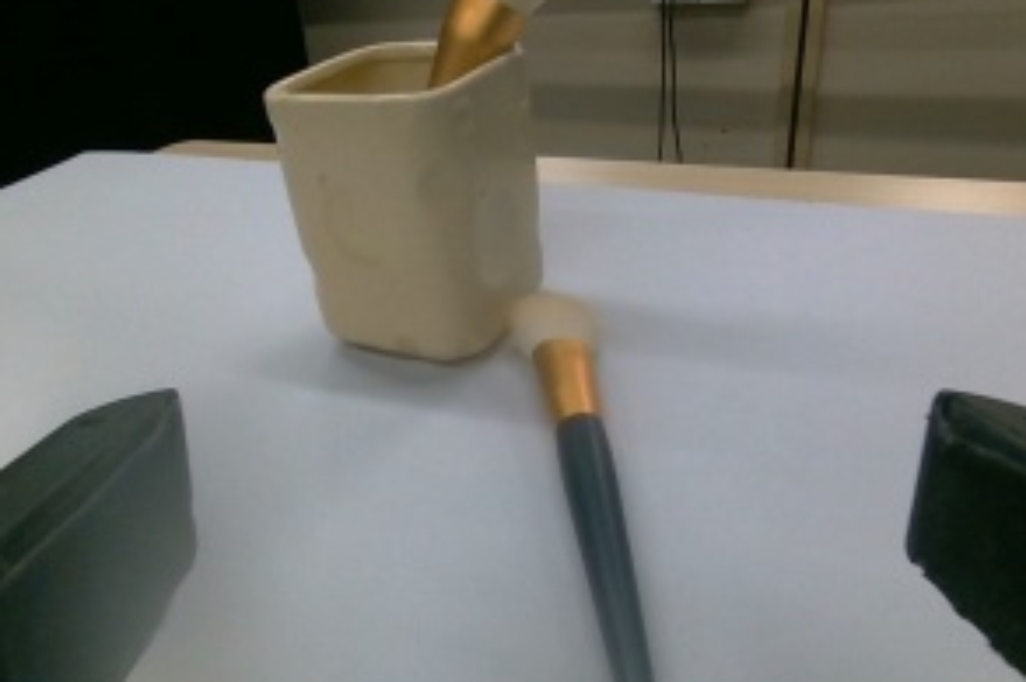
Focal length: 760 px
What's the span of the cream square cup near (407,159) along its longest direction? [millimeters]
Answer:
Around 137 millimeters.
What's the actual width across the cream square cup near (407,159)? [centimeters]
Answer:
Around 9.7 centimeters.
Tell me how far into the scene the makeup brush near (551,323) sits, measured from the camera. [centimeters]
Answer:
Around 29.2 centimeters.
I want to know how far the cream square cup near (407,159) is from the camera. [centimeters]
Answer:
Around 25.6 centimeters.
